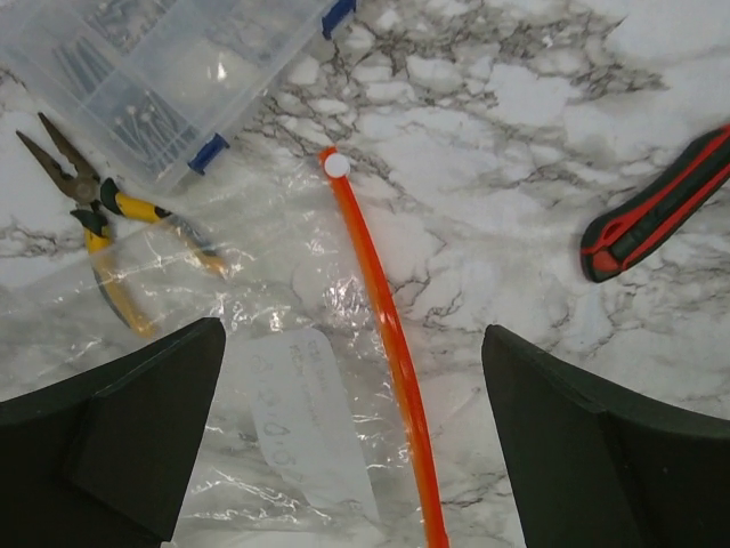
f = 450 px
what depth is point (551, 194) at
A: 0.10 m B: 0.06 m C: 0.18 m D: 0.31 m
D
distance from camera to point (245, 207)?
A: 0.31 m B: 0.15 m
A
Point (504, 115) and point (67, 58): which is further from the camera?
A: point (504, 115) B: point (67, 58)
A
How far off is point (269, 459) from whoever took this picture?
A: 0.66 m B: 0.30 m C: 0.14 m
B
Determine the distance from point (245, 207) to point (269, 459).
A: 0.25 m B: 0.17 m
B
Can you tell how far point (301, 446) is from the camera?
A: 0.17 m B: 0.30 m C: 0.05 m D: 0.10 m
B
Tell me the distance between point (551, 194) and point (504, 115).
A: 0.06 m B: 0.04 m C: 0.01 m D: 0.02 m
A
